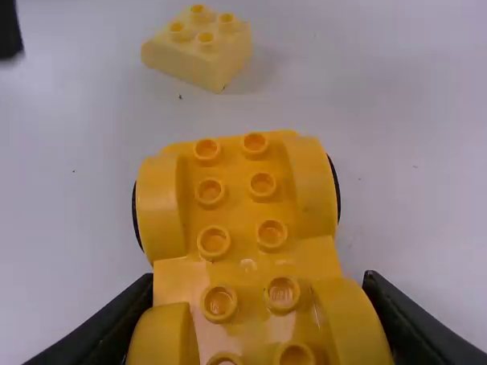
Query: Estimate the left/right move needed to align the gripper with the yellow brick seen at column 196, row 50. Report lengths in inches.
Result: left: 1.2 in
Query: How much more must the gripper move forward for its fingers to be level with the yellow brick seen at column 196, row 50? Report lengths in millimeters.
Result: about 85 mm
